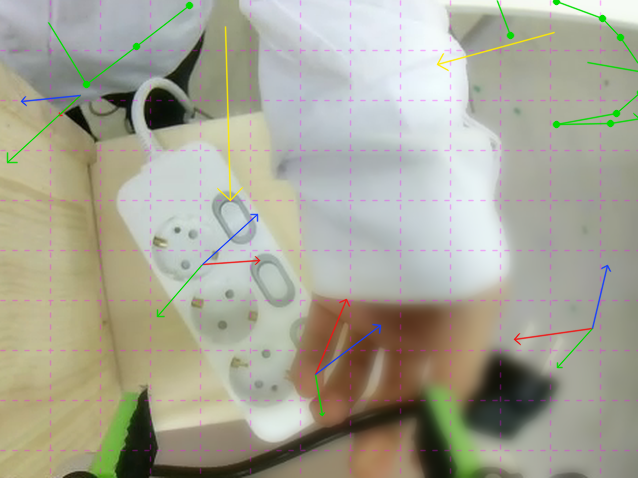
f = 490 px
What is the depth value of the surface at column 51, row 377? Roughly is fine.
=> roughly 20 cm
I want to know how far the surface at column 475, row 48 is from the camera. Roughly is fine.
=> roughly 78 cm
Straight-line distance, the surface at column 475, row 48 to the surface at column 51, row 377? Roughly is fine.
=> roughly 80 cm
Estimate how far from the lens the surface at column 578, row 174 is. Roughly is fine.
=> roughly 145 cm
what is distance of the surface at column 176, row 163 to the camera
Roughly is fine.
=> roughly 28 cm
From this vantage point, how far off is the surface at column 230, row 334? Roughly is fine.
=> roughly 27 cm
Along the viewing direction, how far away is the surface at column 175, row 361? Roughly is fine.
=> roughly 31 cm
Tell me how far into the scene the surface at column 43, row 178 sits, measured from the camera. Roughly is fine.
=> roughly 23 cm
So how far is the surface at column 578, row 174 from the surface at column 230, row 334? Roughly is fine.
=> roughly 150 cm
